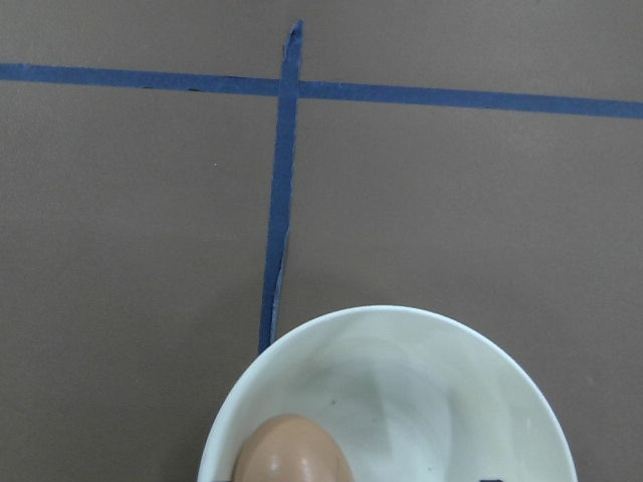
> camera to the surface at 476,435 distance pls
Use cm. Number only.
18
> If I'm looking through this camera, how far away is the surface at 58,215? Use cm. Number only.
21
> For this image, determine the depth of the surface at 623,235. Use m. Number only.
0.22
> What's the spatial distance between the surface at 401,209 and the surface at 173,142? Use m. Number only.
0.11
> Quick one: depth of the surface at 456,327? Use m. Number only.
0.17
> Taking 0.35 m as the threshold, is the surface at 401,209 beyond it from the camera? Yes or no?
no
